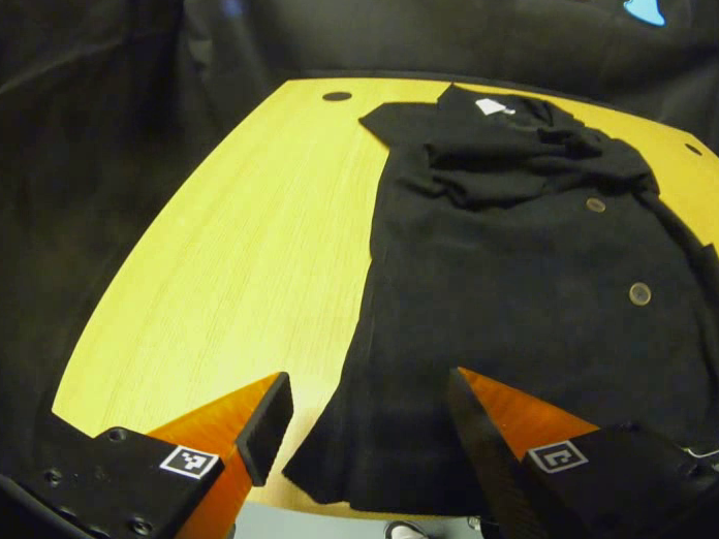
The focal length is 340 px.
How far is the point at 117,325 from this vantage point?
0.685 ft

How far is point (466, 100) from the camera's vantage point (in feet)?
1.473

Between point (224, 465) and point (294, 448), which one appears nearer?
point (224, 465)

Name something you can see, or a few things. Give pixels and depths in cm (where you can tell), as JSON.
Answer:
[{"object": "shoe", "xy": [405, 536]}, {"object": "yellow wooden table", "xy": [242, 255], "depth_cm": 25.5}, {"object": "black coat", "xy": [533, 275], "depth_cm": 22.3}]

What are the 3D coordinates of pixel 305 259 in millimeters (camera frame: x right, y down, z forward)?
(-42, -8, 251)

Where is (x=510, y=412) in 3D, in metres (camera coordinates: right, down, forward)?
(0.054, 0.061, 0.100)

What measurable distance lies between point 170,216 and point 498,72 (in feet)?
2.736

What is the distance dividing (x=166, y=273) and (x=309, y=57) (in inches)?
30.44

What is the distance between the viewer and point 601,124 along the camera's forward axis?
444mm

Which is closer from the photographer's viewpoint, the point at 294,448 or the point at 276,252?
the point at 294,448

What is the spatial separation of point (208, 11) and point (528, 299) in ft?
3.255

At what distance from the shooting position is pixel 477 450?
95 mm

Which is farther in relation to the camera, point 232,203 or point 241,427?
point 232,203

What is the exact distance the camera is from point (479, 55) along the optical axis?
0.614 meters

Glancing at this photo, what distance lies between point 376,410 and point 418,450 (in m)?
0.036

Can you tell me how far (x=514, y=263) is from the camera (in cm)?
23.1

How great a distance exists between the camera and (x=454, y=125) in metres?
0.385

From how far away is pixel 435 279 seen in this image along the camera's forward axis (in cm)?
22.8
